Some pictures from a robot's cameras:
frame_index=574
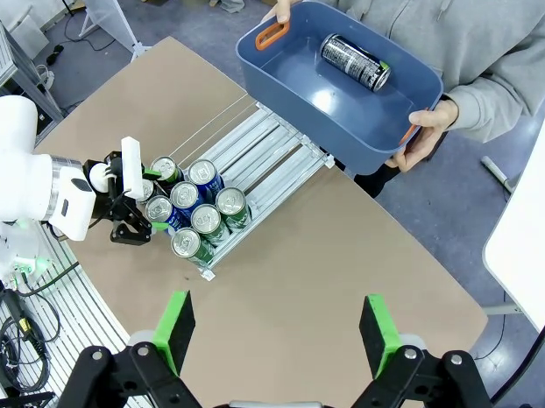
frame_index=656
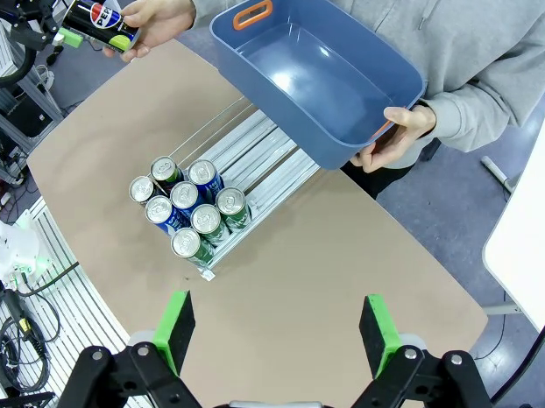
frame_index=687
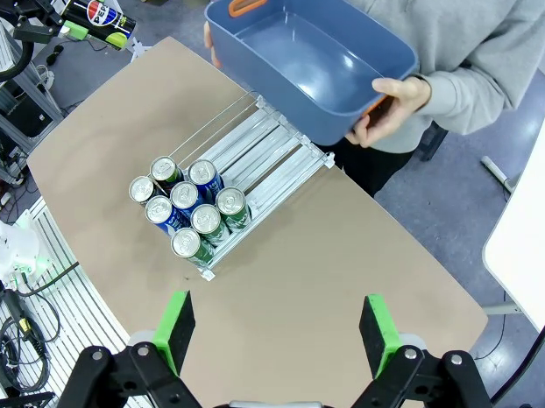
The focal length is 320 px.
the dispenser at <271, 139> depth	28 inches
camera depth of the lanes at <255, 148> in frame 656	28 inches
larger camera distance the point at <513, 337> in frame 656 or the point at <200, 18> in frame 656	the point at <513, 337> in frame 656
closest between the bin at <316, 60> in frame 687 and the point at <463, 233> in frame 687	the bin at <316, 60> in frame 687
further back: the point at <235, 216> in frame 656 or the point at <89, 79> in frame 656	the point at <89, 79> in frame 656
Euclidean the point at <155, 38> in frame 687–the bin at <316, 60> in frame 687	79 inches
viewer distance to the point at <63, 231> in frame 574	13 inches
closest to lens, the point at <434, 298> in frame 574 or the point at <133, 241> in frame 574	the point at <133, 241> in frame 574
